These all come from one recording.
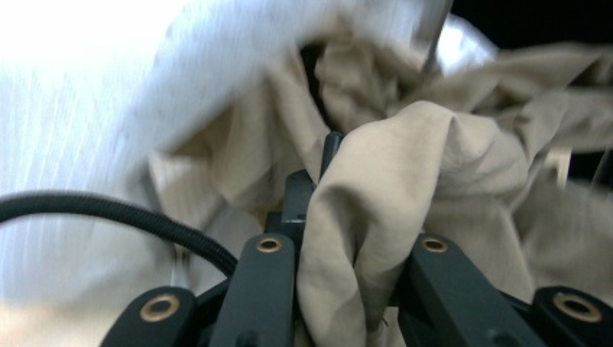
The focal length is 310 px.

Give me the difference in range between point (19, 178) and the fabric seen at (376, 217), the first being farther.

12.4 centimeters.

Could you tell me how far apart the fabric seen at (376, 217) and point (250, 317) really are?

3.2 centimeters.

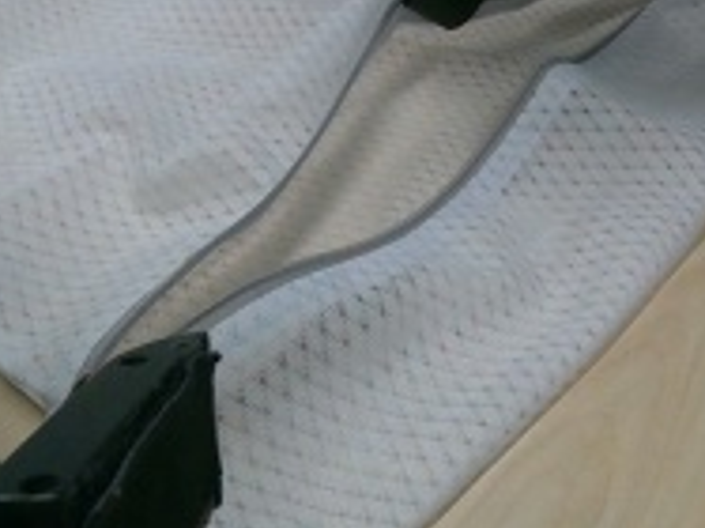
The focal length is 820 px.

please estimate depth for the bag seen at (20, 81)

31.0 centimeters.

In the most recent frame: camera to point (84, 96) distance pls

30.4 centimeters.

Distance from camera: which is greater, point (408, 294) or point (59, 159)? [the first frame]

Point (59, 159).

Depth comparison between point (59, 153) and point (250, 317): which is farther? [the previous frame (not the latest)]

Point (59, 153).

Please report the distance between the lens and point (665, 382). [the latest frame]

22.0 centimeters.

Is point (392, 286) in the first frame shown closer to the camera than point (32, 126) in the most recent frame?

Yep.

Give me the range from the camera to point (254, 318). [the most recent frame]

23.2 centimeters.

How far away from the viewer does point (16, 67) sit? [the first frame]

23.1 centimeters.

